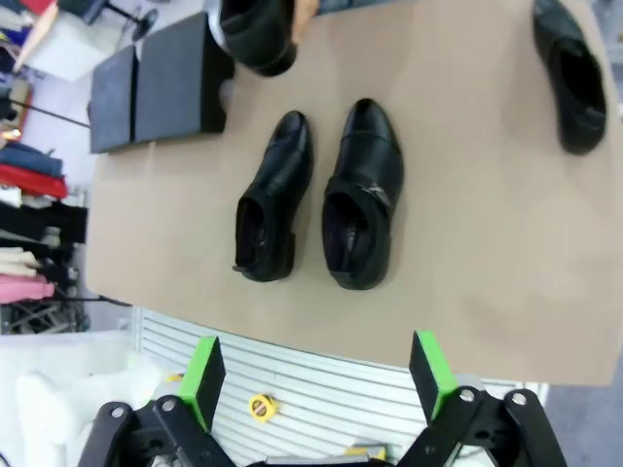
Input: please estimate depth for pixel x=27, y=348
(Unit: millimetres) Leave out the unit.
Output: 1347
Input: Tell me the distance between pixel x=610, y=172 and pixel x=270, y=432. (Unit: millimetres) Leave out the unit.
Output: 806
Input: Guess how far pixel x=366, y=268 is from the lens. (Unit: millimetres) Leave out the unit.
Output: 420
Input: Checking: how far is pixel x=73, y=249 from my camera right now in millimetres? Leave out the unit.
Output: 2664
